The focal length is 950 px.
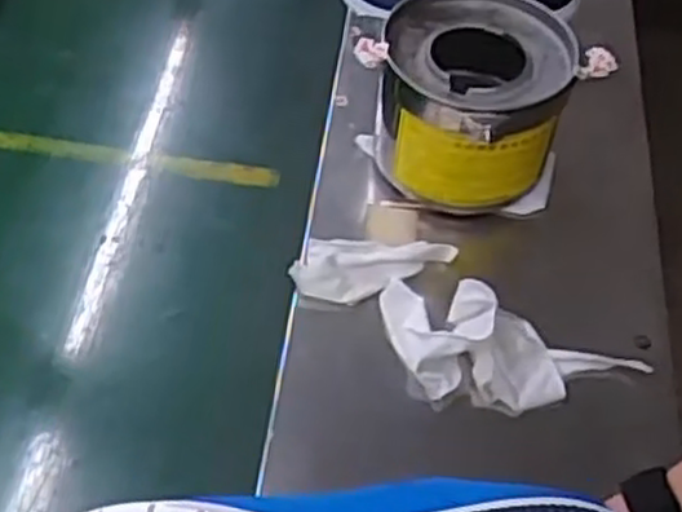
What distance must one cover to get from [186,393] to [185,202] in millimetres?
164

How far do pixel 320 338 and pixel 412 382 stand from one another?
69mm

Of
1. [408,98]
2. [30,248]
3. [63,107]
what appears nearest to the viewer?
[408,98]

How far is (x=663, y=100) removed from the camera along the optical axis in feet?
6.037

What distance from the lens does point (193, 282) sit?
72.5 centimetres

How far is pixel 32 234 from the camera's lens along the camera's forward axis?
73.2cm

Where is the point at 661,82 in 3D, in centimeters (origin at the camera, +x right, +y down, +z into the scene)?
(61.9, -33.5, 184.6)

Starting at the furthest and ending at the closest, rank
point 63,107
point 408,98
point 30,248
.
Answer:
point 63,107 > point 30,248 > point 408,98

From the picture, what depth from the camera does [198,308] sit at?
0.715m

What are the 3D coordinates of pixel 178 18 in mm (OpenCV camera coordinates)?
(-150, -219, 868)

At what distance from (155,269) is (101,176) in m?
0.101

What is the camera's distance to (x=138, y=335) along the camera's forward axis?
68.3 centimetres

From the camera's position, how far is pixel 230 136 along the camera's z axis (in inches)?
32.86

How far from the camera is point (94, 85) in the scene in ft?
2.708

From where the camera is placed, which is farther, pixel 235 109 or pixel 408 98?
pixel 235 109

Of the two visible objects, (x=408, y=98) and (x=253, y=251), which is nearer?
(x=408, y=98)

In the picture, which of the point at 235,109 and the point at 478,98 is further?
the point at 235,109

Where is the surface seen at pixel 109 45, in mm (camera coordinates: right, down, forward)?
(-215, -195, 870)

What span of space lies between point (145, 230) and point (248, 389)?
0.490 ft

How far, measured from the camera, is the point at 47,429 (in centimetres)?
62.3

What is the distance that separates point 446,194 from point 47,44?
40.4cm

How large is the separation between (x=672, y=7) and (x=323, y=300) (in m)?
1.430

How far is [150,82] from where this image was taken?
33.17 inches
